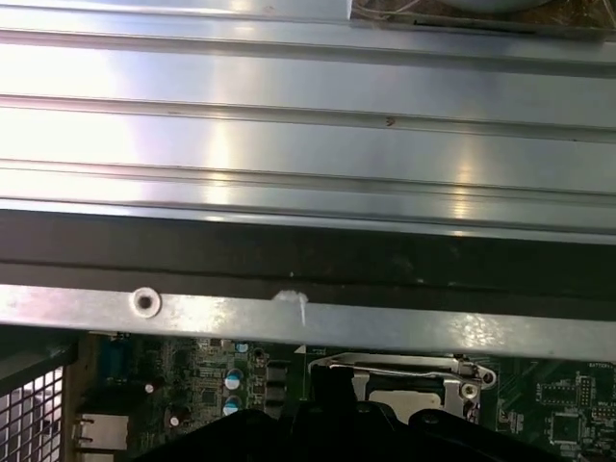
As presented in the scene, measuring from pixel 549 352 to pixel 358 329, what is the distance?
0.03 m

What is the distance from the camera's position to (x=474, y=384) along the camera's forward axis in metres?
0.20

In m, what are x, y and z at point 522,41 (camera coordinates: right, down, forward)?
(0.134, -0.120, 0.234)

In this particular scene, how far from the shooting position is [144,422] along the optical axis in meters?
0.20

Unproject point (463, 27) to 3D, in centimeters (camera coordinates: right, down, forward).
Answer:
(9.8, -12.9, 23.4)

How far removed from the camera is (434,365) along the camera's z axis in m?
0.21

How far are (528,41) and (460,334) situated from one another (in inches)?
9.77

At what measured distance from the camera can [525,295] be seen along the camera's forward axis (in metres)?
0.06

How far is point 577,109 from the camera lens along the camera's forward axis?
234 millimetres

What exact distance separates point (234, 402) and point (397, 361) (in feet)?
0.30

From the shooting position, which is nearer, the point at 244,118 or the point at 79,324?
the point at 79,324

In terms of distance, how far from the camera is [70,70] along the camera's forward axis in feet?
0.77

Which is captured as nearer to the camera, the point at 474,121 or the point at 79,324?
the point at 79,324

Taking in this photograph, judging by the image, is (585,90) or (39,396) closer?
(39,396)

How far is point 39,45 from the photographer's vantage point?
0.764 ft

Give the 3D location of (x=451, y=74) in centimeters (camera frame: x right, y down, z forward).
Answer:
(9.1, -10.0, 23.5)

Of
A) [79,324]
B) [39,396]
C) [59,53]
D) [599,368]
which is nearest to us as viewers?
[79,324]

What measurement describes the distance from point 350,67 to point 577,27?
0.444 feet

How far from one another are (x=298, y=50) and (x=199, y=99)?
0.224 ft

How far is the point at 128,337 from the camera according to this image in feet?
0.69

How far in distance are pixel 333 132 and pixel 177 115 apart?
9.7cm

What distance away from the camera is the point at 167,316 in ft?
0.20

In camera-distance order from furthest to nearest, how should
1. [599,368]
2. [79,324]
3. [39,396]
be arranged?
[599,368], [39,396], [79,324]
